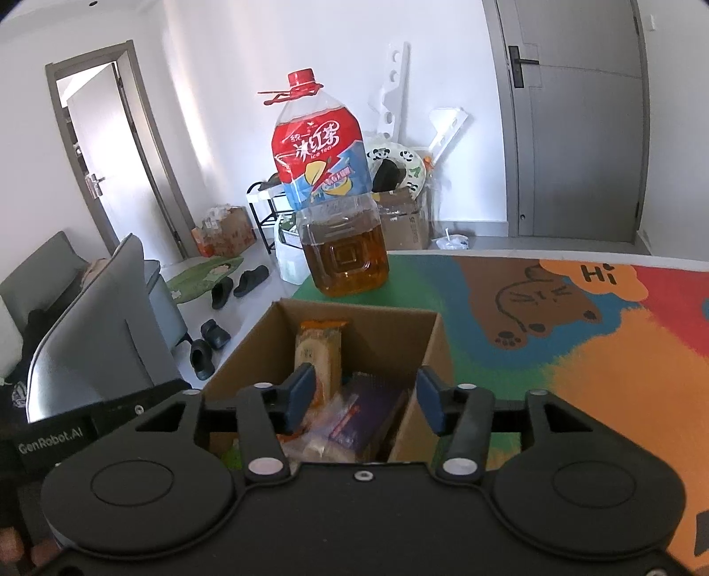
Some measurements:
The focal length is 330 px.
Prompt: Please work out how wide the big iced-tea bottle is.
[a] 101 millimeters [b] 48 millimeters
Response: [a]

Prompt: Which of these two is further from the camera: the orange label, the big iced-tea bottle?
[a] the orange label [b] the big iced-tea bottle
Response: [b]

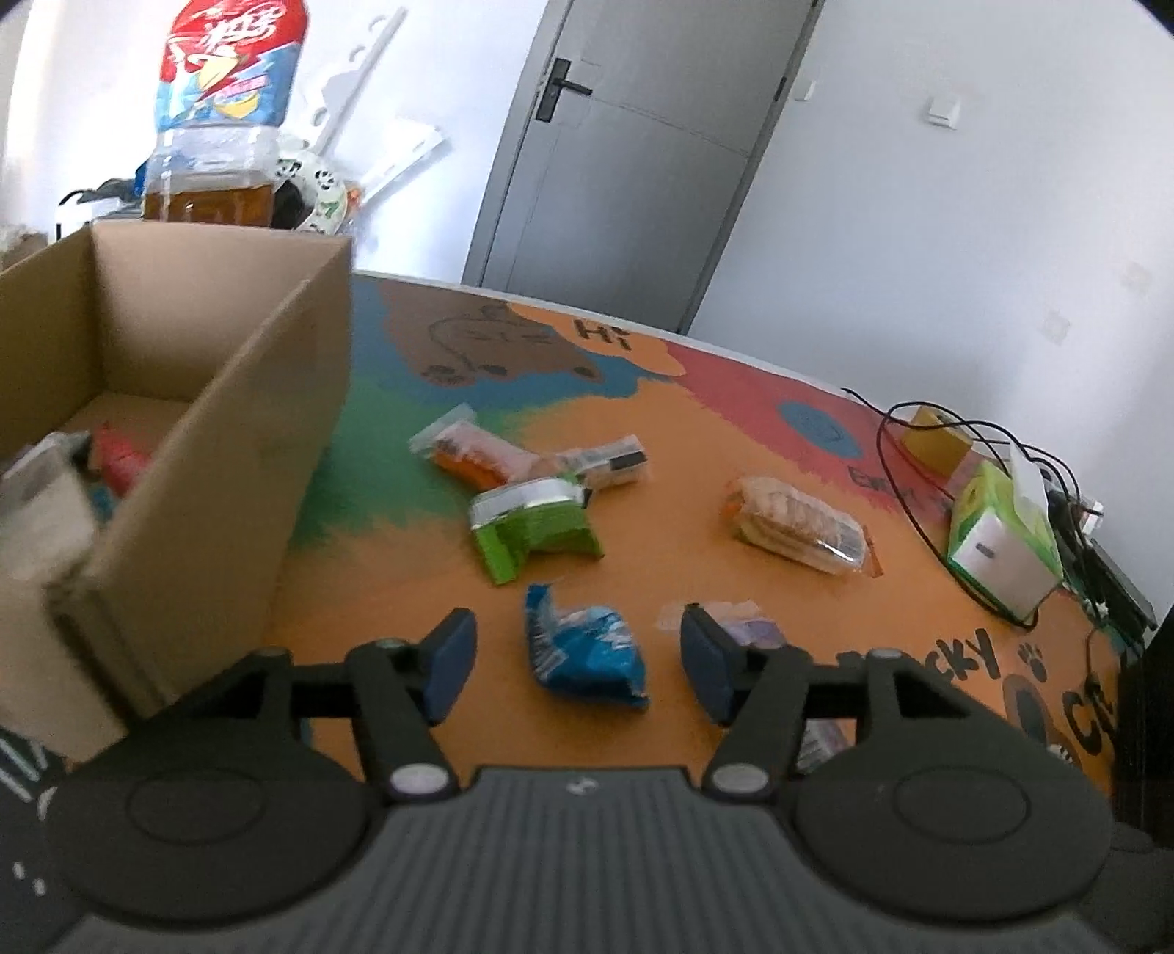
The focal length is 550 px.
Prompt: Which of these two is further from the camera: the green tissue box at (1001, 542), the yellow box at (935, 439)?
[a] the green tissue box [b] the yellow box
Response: [b]

